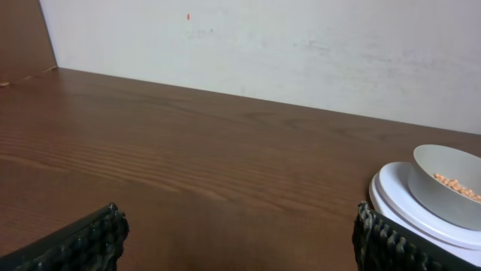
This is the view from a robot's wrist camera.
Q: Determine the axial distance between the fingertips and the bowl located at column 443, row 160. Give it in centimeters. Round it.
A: The bowl is 22 cm ahead.
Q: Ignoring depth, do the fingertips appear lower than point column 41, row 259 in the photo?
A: No.
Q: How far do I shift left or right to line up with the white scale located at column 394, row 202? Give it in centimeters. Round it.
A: Around 19 cm right.
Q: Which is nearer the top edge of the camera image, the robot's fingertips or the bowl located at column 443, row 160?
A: The bowl located at column 443, row 160 is nearer the top of the camera image than the robot's fingertips.
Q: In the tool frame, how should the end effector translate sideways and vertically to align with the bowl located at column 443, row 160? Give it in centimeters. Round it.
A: You'd move 28 cm right and 11 cm down.
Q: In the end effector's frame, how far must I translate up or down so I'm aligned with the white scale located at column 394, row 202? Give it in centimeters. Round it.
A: It's 13 cm down in the gripper's frame.
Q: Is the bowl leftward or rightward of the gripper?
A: Right, I think.
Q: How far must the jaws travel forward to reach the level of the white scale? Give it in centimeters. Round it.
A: I'd say 16 cm.
